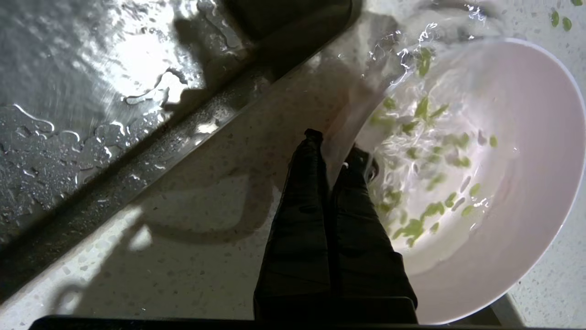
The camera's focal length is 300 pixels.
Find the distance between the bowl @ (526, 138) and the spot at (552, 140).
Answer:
~1.0 cm
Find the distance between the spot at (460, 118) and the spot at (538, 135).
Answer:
~3.6 cm
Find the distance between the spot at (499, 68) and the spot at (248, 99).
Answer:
~11.7 cm
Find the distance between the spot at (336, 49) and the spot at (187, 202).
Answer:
~11.1 cm
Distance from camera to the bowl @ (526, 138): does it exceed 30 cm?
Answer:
No
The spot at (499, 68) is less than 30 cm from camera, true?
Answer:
Yes
